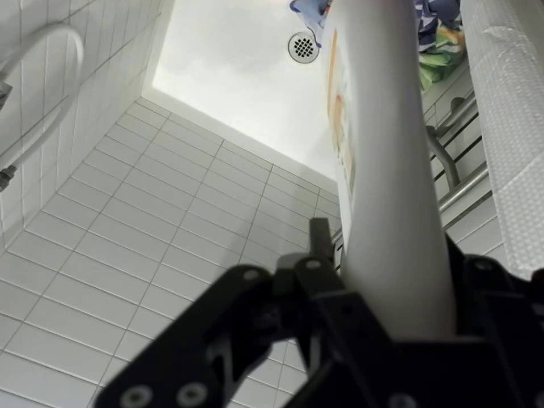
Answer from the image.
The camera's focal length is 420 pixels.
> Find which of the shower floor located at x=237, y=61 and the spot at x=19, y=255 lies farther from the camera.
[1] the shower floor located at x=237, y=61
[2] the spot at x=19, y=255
1
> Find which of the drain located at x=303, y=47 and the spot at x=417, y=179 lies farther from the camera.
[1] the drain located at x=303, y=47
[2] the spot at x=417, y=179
1
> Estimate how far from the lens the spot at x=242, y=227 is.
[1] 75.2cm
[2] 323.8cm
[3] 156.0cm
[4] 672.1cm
3
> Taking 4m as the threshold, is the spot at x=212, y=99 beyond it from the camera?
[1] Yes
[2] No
2
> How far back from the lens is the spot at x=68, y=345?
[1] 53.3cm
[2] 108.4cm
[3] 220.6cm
2
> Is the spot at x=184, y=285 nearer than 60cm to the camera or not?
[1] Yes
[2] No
2
